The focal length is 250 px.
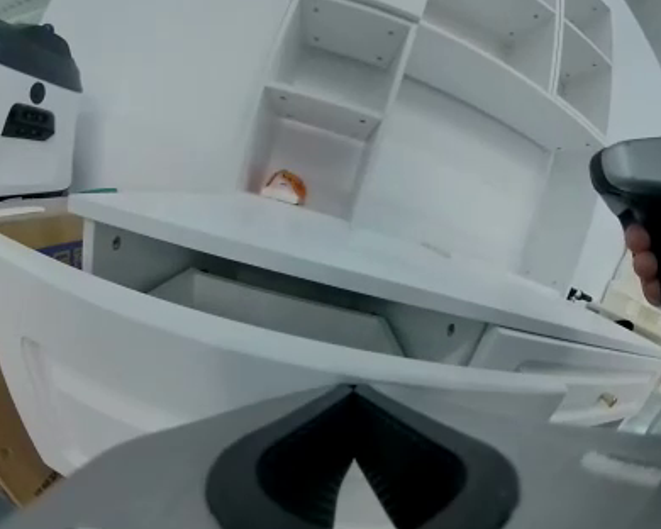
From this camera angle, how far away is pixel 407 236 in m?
0.77

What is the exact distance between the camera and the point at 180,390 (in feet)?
0.37

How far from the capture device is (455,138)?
27.60 inches

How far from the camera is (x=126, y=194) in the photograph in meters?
0.22

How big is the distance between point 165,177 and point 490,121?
1.05 m

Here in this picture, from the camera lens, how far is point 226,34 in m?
0.58

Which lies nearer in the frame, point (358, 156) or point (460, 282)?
point (460, 282)

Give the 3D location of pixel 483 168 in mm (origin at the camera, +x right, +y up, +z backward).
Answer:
(502, 316, -727)

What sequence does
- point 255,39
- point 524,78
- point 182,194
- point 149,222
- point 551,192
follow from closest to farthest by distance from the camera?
point 149,222, point 182,194, point 524,78, point 255,39, point 551,192

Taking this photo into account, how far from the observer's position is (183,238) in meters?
0.17

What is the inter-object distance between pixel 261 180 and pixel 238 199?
0.26m

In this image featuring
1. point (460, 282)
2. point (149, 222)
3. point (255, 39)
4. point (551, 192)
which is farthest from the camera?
point (551, 192)

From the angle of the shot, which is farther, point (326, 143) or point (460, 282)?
point (326, 143)

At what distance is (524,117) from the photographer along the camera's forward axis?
59.6 centimetres

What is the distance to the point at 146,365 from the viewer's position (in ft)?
0.36

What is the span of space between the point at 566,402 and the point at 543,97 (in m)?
0.70

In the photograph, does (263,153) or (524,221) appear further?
(524,221)

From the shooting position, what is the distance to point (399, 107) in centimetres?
67.5

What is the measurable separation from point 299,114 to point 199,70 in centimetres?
37.1

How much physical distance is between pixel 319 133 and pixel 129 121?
0.61 m

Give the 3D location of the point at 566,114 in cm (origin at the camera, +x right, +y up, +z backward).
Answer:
(63.7, 40.9, -46.9)

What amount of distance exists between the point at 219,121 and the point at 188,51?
0.876 ft

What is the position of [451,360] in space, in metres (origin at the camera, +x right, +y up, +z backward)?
(0.129, -0.105, -0.250)
